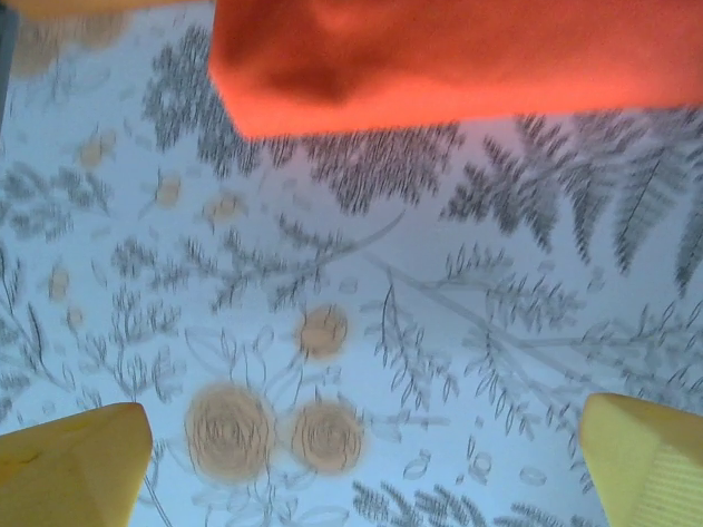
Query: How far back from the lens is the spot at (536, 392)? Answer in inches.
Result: 5.8 in
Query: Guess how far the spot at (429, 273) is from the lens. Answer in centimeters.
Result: 16.1 cm
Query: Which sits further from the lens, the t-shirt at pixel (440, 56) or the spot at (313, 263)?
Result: the spot at (313, 263)
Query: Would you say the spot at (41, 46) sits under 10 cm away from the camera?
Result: no
